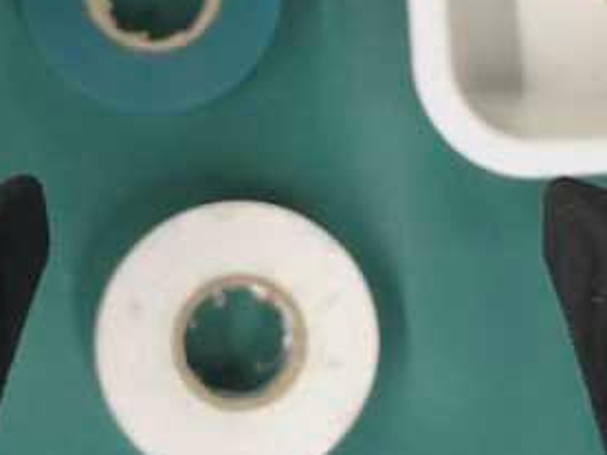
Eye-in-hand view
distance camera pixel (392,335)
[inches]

Approximately 15.7 in

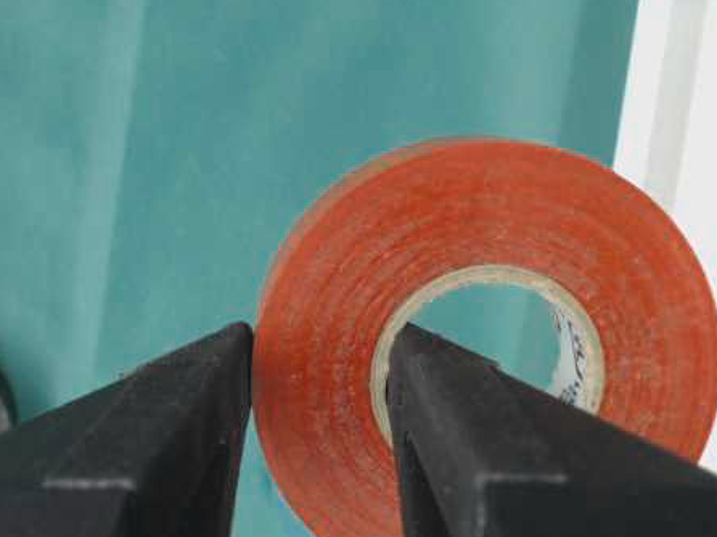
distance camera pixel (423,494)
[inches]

Approximately 5.1 in

